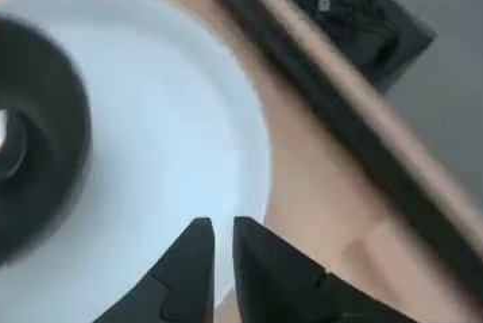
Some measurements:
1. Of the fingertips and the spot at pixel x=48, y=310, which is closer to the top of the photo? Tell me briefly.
The fingertips are closer to the top edge than the spot at pixel x=48, y=310.
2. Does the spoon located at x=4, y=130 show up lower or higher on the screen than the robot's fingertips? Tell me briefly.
In the picture, the spoon located at x=4, y=130 appears higher than the robot's fingertips.
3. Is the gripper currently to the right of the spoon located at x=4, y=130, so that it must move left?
yes
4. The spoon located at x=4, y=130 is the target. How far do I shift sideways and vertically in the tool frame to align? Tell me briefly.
Shift 4.8 inches left and 1.0 inches down.
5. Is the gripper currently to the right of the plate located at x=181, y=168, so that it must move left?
yes
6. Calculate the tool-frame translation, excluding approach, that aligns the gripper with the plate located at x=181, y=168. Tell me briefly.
Shift 0.4 inches left and 2.2 inches down.
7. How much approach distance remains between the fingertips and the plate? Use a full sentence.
The remaining forward travel before the fingers are even with the plate is 7.0 inches.
